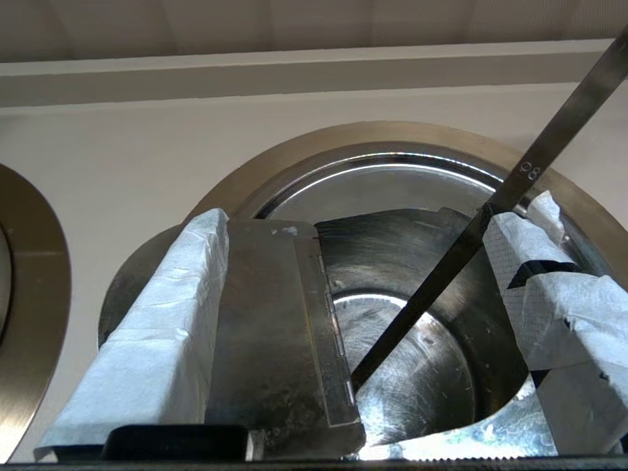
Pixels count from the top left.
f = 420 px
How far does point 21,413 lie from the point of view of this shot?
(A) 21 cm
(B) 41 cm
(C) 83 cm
A
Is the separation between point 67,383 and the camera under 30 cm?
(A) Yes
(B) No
A
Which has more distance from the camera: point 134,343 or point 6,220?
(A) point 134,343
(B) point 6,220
B
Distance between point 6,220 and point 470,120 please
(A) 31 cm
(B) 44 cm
A
